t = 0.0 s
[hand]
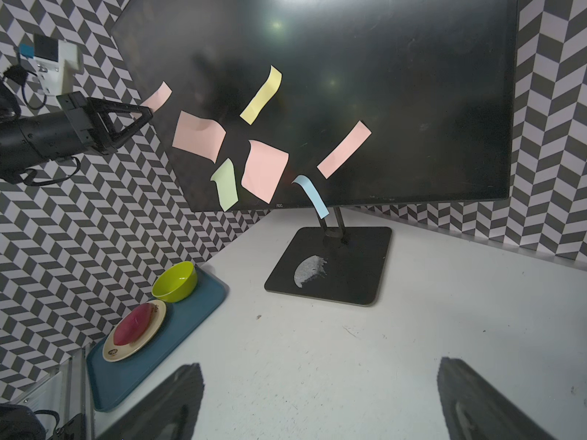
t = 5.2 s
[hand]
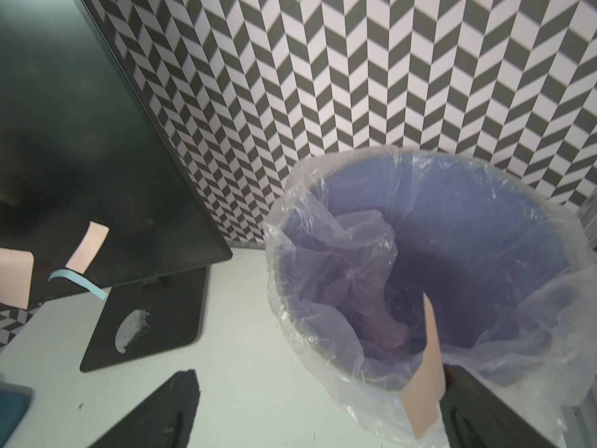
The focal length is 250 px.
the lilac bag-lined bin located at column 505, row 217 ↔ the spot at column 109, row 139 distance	396mm
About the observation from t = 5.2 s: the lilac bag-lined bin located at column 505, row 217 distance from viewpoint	249mm
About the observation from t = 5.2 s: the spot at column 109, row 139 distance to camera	248mm
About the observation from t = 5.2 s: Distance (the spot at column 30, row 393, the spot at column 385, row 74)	840mm
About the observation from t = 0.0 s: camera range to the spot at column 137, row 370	490mm
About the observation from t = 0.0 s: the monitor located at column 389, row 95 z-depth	252mm
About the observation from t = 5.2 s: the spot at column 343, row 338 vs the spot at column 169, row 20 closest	The spot at column 343, row 338
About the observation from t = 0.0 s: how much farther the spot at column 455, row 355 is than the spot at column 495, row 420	271mm
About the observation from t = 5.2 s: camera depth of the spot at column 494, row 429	60mm
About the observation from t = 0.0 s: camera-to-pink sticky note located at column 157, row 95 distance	439mm
